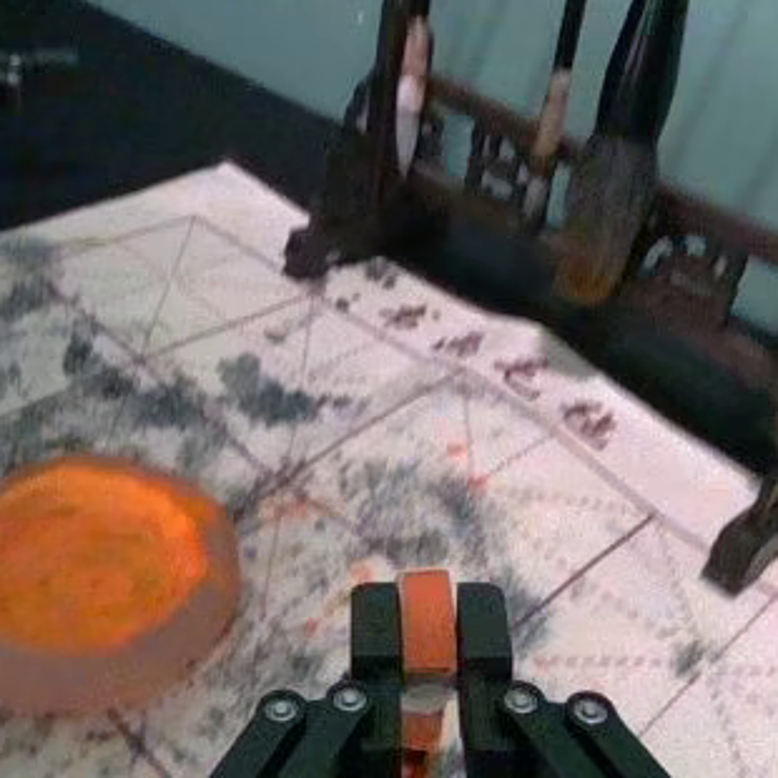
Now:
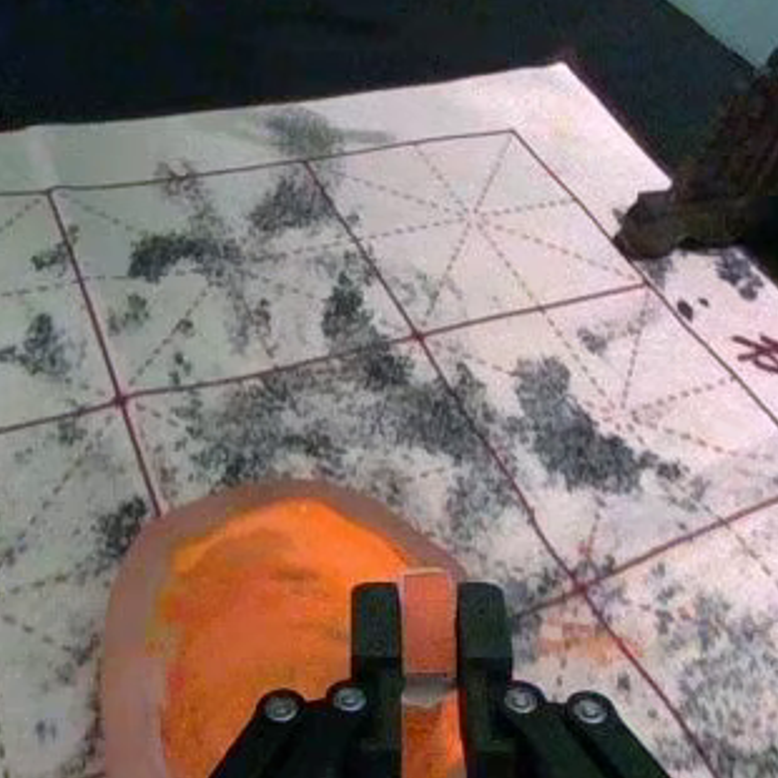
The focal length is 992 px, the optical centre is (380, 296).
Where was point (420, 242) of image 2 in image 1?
[132, 301]
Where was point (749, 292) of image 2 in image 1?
[389, 283]
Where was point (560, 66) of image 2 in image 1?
[223, 165]
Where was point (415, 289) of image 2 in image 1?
[132, 332]
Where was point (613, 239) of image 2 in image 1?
[283, 270]
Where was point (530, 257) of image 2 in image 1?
[220, 294]
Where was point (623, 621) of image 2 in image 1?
[316, 491]
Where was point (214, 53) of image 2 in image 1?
out of view
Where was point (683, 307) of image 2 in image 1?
[342, 302]
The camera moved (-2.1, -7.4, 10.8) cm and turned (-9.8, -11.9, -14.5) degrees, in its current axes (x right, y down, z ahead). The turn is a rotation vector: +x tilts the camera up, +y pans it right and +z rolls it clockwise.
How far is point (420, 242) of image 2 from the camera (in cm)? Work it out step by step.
Same point in image 1: (132, 301)
Lens distortion: small
Without the rotation = (132, 301) rotated by (9.8, 11.9, 14.5) degrees = (367, 97)
Shift in y = 97 - 242 = -145 px
Pixels from centre = 97 - 296 = -199 px
Depth = (focal length × move down - pixels from centre × move ahead) / shift = (992 × (-7.4) - (-199) × 10.8) / (-145) = (-7340.8 - (-2149.2)) / (-145) = -5191.6 / (-145) = 35.8 cm
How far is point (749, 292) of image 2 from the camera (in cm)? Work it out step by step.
Same point in image 1: (389, 283)
Lens distortion: small
Without the rotation = (389, 283) rotated by (9.8, 11.9, 14.5) degrees = (624, 140)
Shift in y = 140 - 292 = -152 px
Pixels from centre = 140 - 296 = -156 px
Depth = (focal length × move down - pixels from centre × move ahead) / shift = (992 × (-7.4) - (-156) × 10.8) / (-152) = (-7340.8 - (-1684.8)) / (-152) = -5656 / (-152) = 37.2 cm
